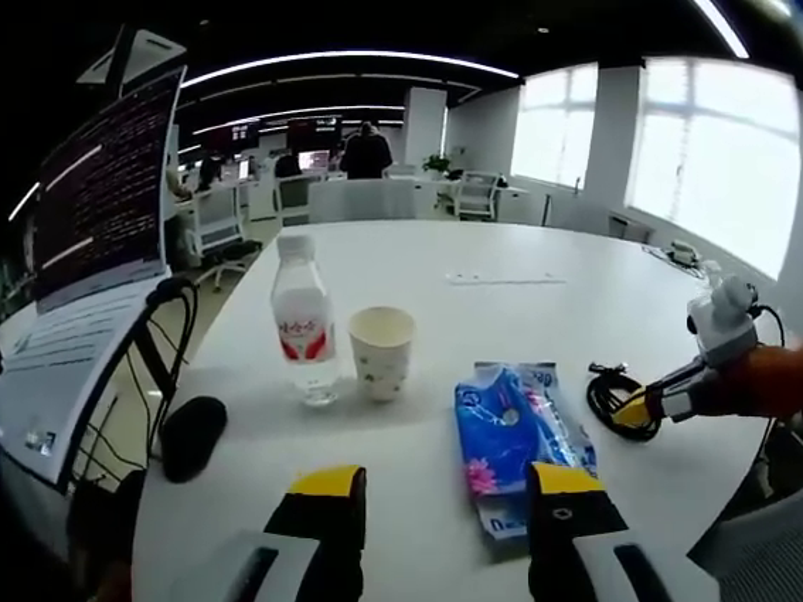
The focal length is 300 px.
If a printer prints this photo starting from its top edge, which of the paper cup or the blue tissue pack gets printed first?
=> the paper cup
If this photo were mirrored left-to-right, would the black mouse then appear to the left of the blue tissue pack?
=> no
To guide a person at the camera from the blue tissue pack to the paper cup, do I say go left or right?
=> left
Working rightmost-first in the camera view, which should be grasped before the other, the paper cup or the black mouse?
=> the paper cup
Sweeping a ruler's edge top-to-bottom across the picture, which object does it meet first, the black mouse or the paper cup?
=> the paper cup
